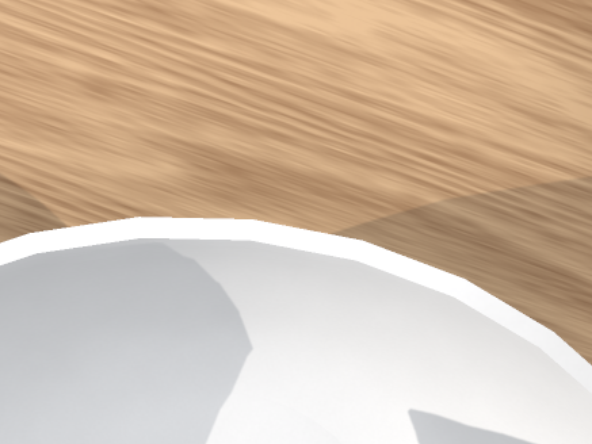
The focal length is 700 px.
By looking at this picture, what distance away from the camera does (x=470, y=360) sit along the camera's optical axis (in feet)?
0.412

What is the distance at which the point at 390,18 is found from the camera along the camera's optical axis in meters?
0.134

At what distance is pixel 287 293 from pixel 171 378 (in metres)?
0.038

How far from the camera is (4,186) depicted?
141 mm

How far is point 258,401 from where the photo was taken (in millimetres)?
151

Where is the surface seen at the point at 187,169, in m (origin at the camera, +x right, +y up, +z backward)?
(-0.022, 0.011, -0.141)

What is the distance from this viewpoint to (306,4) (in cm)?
13.3

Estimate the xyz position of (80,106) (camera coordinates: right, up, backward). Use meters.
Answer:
(-0.043, 0.023, -0.137)

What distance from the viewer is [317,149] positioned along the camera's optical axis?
14.1 cm

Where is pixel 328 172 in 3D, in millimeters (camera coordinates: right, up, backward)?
(7, 10, -142)

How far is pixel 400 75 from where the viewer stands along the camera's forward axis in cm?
13.7

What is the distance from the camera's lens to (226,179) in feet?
0.465

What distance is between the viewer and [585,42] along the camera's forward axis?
0.136 m
